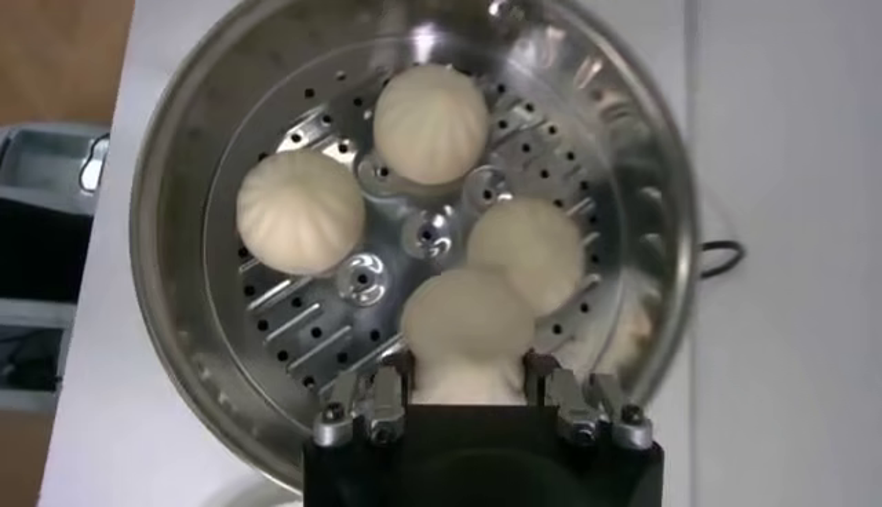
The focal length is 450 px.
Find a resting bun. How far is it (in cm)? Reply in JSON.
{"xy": [525, 254], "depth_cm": 26.2}
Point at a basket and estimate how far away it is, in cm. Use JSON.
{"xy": [296, 324], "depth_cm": 29.0}
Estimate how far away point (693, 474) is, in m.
0.45
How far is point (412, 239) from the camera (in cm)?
30.4
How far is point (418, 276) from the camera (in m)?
0.30
